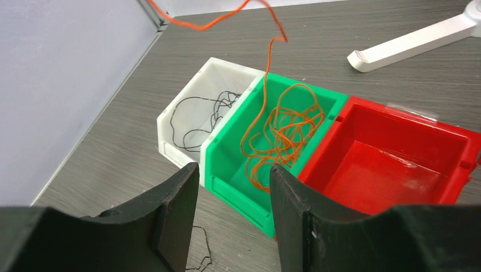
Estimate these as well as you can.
With respect to the green plastic bin @ [224, 167], the fingertips show up on the right side of the frame.
Given the location of the green plastic bin @ [224, 167], the move that brings the white plastic bin @ [223, 76] there in camera terms is 0.7 cm to the right, 14.7 cm down and 7.9 cm back.
